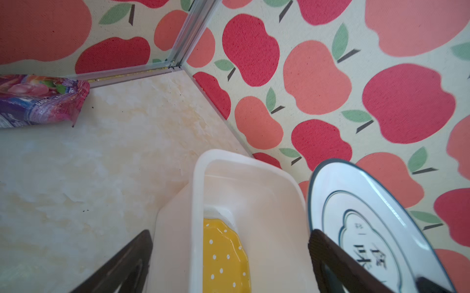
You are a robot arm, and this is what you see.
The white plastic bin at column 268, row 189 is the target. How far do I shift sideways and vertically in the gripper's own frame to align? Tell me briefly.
Move 0.073 m to the right and 0.138 m down.
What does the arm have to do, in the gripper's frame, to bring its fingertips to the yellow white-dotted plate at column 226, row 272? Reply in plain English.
To get to the yellow white-dotted plate at column 226, row 272: 0.011 m to the left, 0.263 m down and 0.116 m forward.
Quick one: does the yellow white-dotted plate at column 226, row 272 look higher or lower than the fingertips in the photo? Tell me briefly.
In the photo, the yellow white-dotted plate at column 226, row 272 appears lower than the fingertips.
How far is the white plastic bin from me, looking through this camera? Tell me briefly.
I'd say 0.329 m.
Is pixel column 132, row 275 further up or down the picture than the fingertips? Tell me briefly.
In the picture, pixel column 132, row 275 appears further down.
